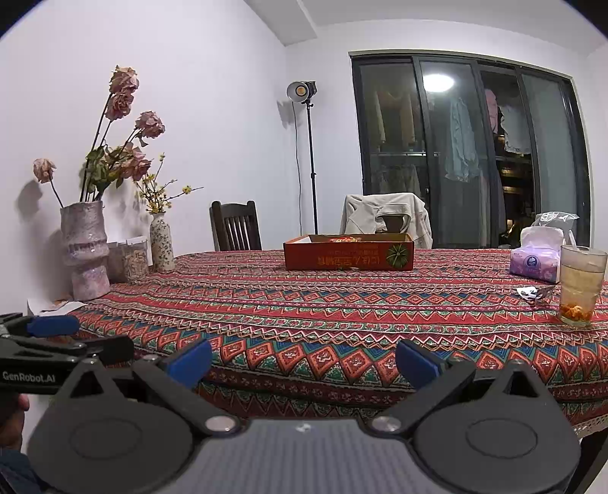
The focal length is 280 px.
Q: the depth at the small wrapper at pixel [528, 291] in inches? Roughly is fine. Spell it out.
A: Fifteen inches.
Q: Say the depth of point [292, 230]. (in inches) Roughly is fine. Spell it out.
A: Eighty-three inches.
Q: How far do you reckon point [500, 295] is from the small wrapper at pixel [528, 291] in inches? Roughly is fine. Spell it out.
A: Two inches.
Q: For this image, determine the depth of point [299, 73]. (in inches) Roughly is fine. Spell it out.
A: Seventy-nine inches.
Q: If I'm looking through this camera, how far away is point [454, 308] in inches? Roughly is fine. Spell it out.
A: Fifteen inches.
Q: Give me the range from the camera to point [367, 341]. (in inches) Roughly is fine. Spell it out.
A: Twelve inches.
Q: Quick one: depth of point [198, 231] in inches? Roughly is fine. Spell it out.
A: Forty-six inches.
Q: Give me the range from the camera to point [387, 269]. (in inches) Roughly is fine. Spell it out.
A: Twenty-six inches.
